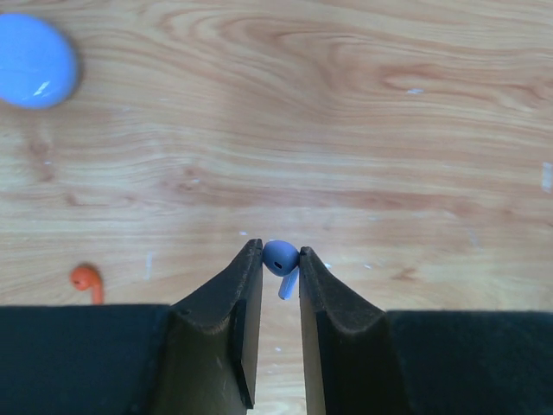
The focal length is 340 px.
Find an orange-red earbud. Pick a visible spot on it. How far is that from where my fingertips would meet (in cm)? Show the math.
Where the fingertips would meet: at (280, 252), depth ≈ 14.9 cm
Orange-red earbud: at (85, 277), depth ≈ 22.4 cm
Ahead = object depth - fingertip depth = 22.4 - 14.9 = 7.5 cm
Right of the fingertips ≈ -13.1 cm
Down from the fingertips ≈ 2.6 cm
Total distance = √(ahead² + right² + down²) = √(7.5² + (-13.1)² + 2.6²) = 15.3 cm
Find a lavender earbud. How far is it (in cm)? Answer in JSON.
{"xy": [281, 257], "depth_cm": 13.9}
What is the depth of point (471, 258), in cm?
30.0
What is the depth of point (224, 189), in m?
0.240
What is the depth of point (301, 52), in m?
0.233
